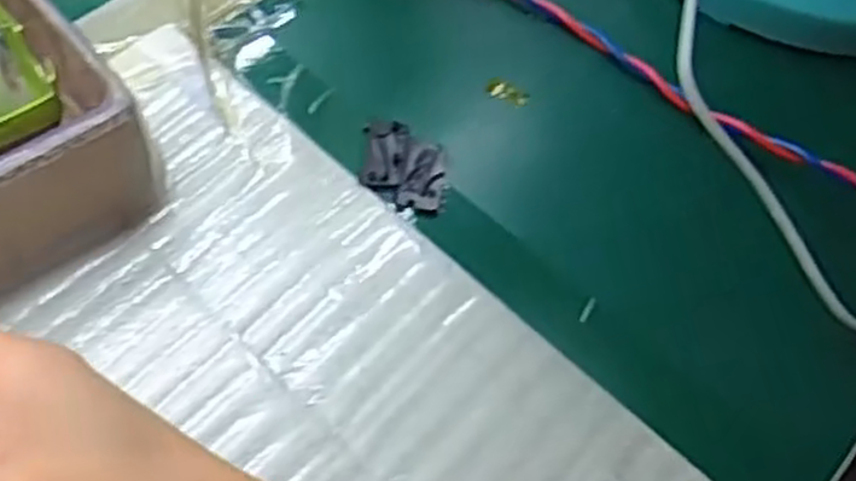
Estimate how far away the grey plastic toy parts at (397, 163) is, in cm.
36.7
